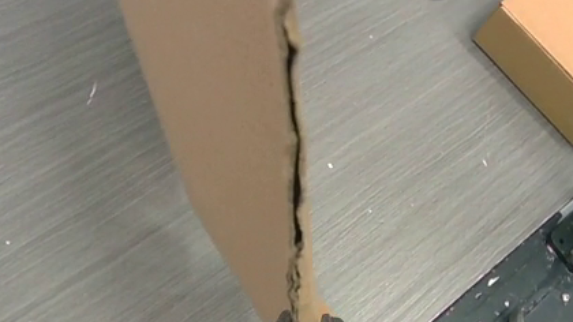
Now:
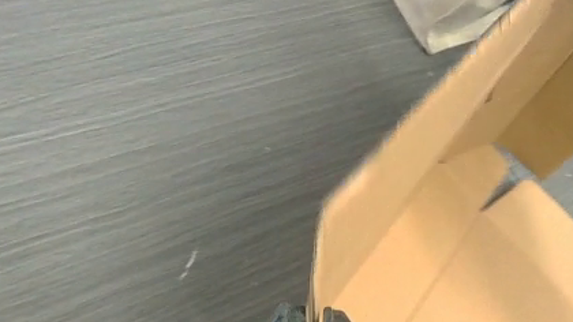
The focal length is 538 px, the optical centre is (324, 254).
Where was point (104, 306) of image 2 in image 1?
[35, 128]
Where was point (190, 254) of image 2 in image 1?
[92, 86]
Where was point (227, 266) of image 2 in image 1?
[121, 92]
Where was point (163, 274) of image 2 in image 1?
[74, 102]
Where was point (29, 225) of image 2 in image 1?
out of view
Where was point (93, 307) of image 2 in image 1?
[28, 129]
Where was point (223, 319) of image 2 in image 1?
[124, 128]
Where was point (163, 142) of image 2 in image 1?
[57, 11]
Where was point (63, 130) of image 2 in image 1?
out of view
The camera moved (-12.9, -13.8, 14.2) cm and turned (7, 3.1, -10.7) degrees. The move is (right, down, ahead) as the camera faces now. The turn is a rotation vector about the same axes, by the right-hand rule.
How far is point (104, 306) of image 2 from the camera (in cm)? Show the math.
Match in image 1: (35, 128)
Lens distortion: small
Corrected for the turn = (35, 128) rotated by (-7, -3.1, 10.7) degrees = (28, 139)
Shift in y = 139 - 306 = -167 px
Pixels from centre = 139 - 254 = -115 px
Depth = (focal length · move down - pixels from centre · move ahead) / shift = (538 · (-13.8) - (-115) · 14.2) / (-167) = (-7424.4 - (-1633)) / (-167) = -5791.4 / (-167) = 34.7 cm
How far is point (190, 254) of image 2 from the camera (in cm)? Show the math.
Match in image 1: (92, 86)
Lens distortion: small
Corrected for the turn = (92, 86) rotated by (-7, -3.1, 10.7) degrees = (95, 111)
Shift in y = 111 - 254 = -143 px
Pixels from centre = 111 - 254 = -143 px
Depth = (focal length · move down - pixels from centre · move ahead) / shift = (538 · (-13.8) - (-143) · 14.2) / (-143) = (-7424.4 - (-2030.6)) / (-143) = -5393.8 / (-143) = 37.7 cm
